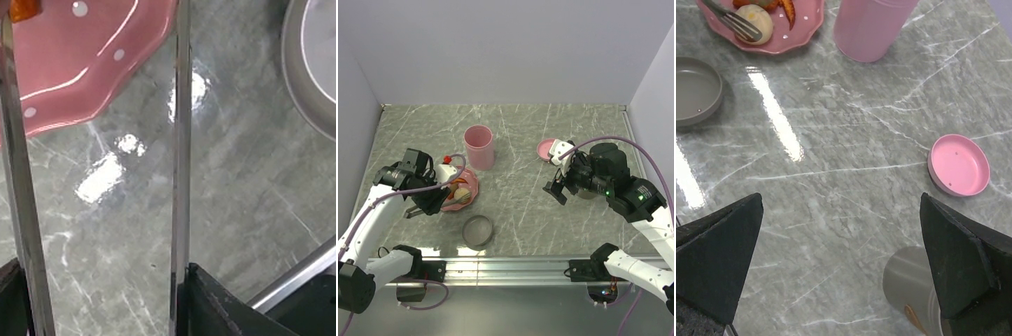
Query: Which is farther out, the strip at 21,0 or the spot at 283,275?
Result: The spot at 283,275.
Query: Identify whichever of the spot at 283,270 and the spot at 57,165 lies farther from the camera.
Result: The spot at 283,270.
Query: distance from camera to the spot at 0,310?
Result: 10.6 centimetres.
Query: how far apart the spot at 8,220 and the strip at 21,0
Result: 12.3 centimetres.
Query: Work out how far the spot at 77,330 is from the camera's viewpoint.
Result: 29.7 centimetres.
